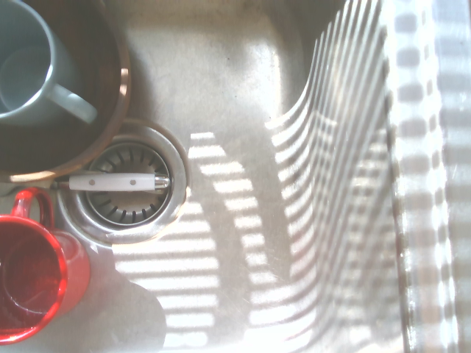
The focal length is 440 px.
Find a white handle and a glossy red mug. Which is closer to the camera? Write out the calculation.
White handle: pixel (111, 182), depth ~ 39.4 cm
Glossy red mug: pixel (73, 272), depth ~ 33.9 cm
Comparison: 33.9 < 39.4
Answer: glossy red mug
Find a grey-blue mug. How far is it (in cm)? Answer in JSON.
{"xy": [55, 93], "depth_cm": 31.7}
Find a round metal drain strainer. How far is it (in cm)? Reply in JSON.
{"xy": [129, 213], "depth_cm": 42.3}
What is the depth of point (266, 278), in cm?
38.9
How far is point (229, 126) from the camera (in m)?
0.398
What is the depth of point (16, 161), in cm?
36.9
